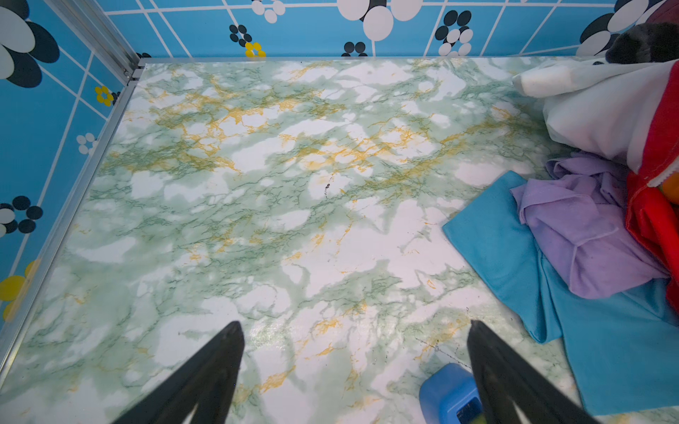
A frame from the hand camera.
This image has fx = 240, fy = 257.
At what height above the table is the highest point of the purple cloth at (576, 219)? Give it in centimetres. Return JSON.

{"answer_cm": 5.3}

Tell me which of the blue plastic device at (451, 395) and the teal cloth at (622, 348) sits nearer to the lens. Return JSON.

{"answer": "blue plastic device"}

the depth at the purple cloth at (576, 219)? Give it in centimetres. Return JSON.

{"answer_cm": 28.1}

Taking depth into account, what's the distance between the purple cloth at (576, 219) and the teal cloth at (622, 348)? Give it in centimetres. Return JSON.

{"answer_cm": 13.7}

